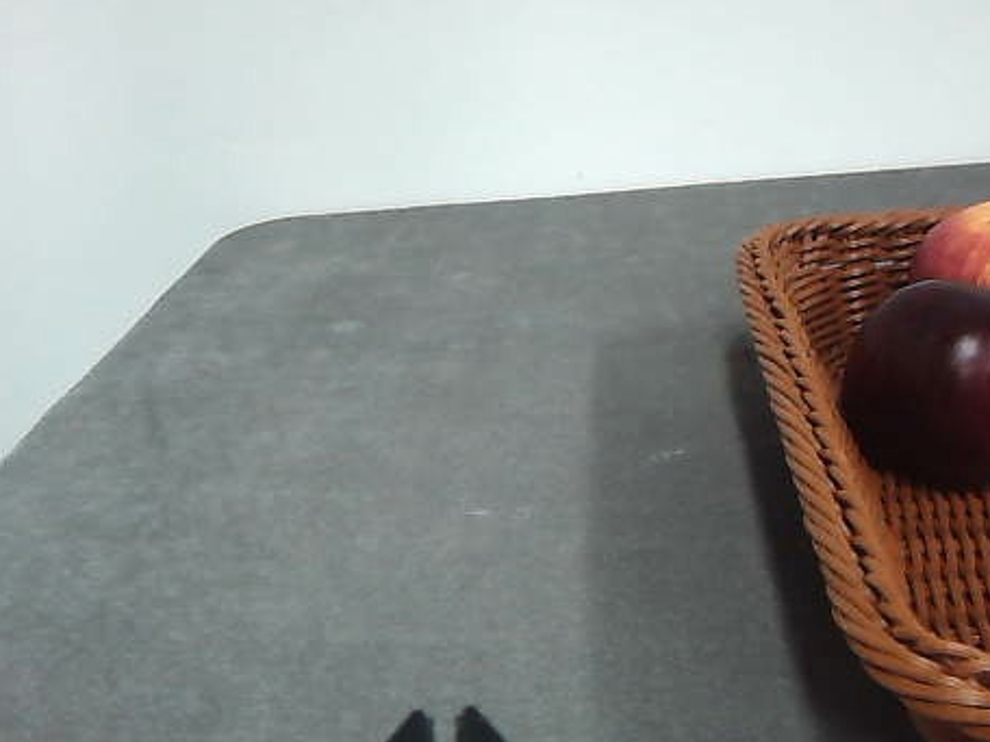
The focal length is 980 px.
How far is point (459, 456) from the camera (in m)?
0.41
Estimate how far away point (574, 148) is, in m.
0.69
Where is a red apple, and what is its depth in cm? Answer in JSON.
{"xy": [947, 369], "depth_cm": 30.9}
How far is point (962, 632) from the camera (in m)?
0.28
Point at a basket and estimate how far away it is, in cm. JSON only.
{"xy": [978, 599], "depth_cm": 28.8}
